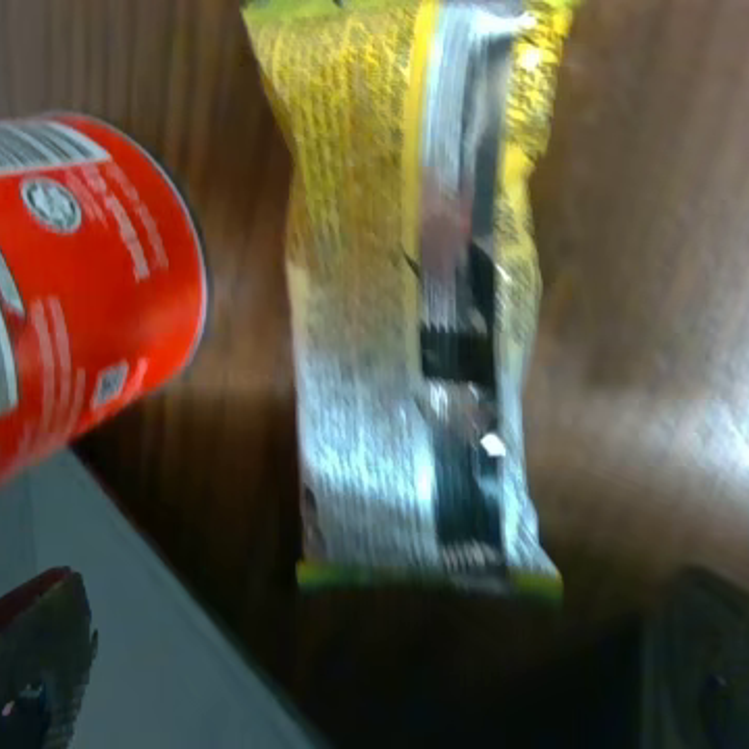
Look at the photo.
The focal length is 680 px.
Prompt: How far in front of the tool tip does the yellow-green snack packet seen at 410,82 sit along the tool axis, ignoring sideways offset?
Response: 0.034 metres in the pointing direction.

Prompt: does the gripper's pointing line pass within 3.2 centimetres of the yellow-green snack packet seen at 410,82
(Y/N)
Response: N

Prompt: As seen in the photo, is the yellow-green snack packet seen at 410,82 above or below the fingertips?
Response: In the photo, the yellow-green snack packet seen at 410,82 is above the fingertips.

